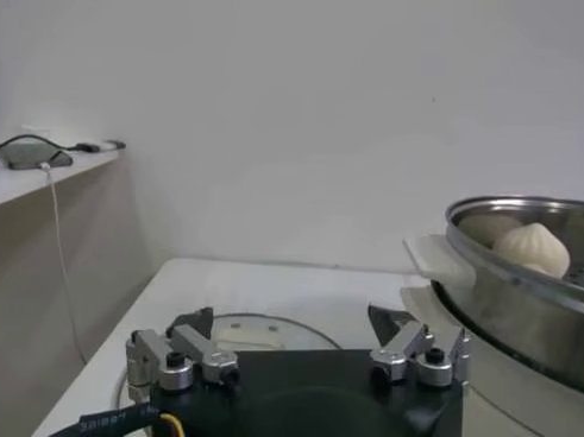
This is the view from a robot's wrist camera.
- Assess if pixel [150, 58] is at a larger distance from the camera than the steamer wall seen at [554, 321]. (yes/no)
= yes
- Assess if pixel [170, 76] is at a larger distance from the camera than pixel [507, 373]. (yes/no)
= yes
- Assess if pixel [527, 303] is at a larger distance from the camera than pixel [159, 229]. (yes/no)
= no
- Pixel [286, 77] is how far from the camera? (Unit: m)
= 0.676
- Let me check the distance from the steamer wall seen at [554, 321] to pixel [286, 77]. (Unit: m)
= 0.541
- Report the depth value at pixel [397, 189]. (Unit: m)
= 0.725
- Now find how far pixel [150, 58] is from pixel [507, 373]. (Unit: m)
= 0.684
